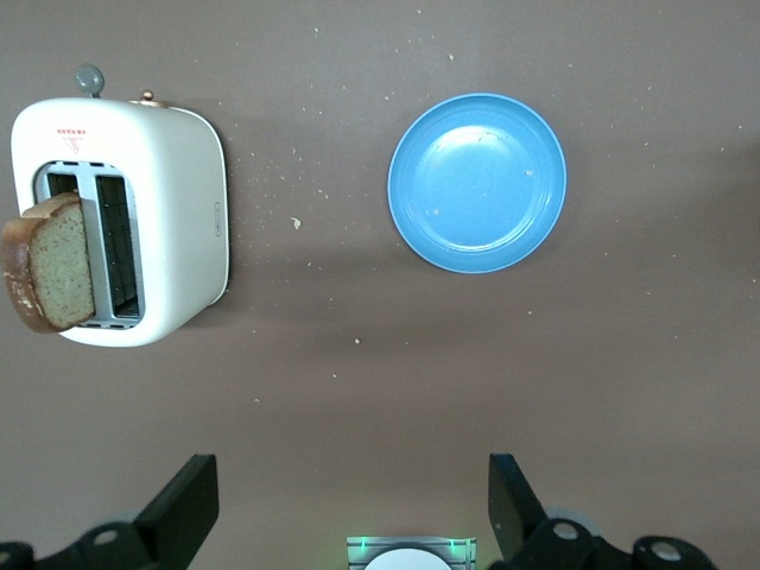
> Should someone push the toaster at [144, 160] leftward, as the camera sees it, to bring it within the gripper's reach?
No.
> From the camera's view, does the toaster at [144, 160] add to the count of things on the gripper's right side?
No.
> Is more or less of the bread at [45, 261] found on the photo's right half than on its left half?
Less.
